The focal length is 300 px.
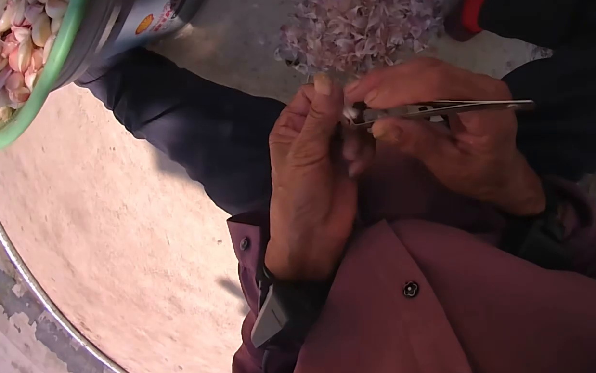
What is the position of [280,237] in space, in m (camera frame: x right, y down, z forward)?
(-0.013, 0.036, 0.208)

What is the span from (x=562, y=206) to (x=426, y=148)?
165mm

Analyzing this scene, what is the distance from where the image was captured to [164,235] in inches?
33.46

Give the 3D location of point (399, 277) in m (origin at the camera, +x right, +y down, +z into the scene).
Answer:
(0.072, 0.067, 0.198)

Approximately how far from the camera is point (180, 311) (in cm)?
106.7

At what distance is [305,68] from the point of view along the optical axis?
55.6 cm

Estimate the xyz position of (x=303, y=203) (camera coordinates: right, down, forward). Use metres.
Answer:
(0.004, 0.011, 0.193)

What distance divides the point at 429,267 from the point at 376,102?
4.73 inches

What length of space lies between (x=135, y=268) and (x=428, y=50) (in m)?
1.14

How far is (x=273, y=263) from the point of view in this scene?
0.732ft

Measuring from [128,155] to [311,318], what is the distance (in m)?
0.70

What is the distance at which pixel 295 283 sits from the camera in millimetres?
224

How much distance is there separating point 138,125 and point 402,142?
15.65 inches

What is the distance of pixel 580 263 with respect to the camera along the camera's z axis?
0.537 feet

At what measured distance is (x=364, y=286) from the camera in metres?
0.21

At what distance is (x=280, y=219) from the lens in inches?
8.07

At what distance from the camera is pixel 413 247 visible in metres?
0.20
